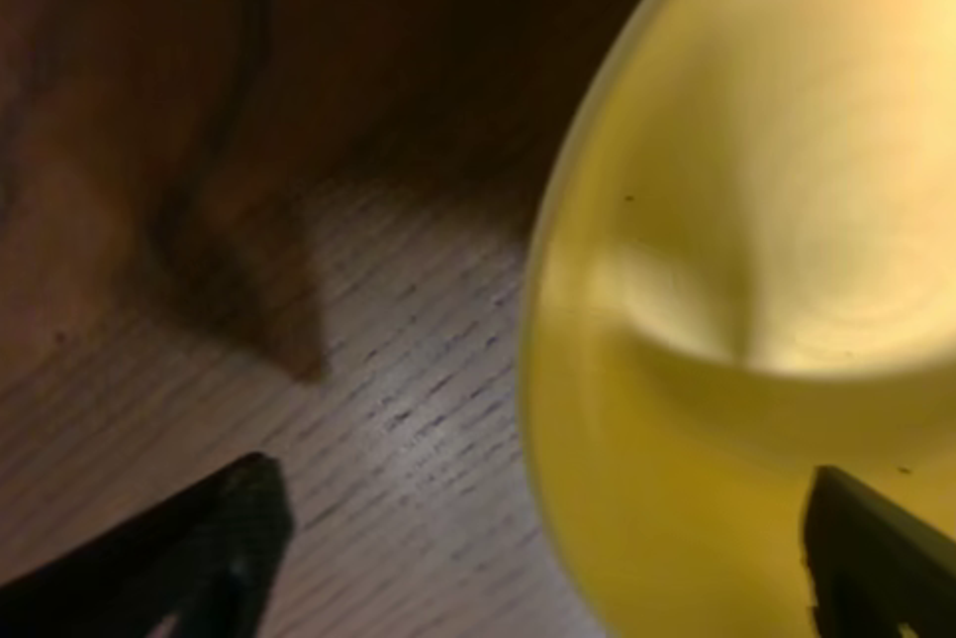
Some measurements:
To face the yellow bowl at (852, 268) head-on, the hand should translate 5 centimeters to the right and 3 centimeters up.
From the viewpoint of this photo, the yellow bowl is 11 centimeters away.
